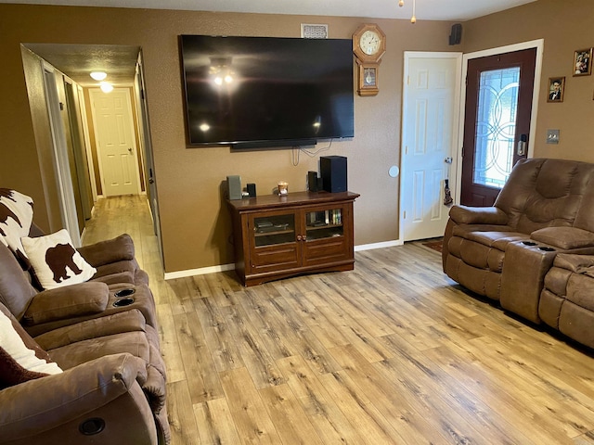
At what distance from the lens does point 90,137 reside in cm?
869

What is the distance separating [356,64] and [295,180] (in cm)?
134

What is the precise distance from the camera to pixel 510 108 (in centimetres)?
429

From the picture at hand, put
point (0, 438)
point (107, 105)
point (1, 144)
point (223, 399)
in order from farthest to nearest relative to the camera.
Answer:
point (107, 105) > point (1, 144) > point (223, 399) > point (0, 438)

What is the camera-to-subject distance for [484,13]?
4387 millimetres

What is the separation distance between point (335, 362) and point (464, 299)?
1432mm

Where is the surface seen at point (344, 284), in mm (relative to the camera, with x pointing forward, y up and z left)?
(3967, -564, -437)

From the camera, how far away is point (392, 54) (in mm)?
4582

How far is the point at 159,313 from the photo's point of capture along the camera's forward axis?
3.47 metres

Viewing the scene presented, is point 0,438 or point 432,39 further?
point 432,39

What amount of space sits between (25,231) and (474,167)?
430 cm

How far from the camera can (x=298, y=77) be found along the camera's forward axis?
4191 mm

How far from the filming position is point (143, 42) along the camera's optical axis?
3.78 metres

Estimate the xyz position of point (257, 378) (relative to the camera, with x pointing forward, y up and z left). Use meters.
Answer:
(2.54, -0.91, 0.23)

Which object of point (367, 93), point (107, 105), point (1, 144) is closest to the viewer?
point (1, 144)

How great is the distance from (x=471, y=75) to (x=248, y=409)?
417 cm

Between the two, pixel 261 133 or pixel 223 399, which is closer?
pixel 223 399

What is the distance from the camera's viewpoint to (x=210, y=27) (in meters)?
3.92

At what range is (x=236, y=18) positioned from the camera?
3.98m

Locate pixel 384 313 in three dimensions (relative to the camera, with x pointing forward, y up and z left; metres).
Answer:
(3.33, -0.70, -0.67)

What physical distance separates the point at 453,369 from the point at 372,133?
280 cm

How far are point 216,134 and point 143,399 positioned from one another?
9.43ft
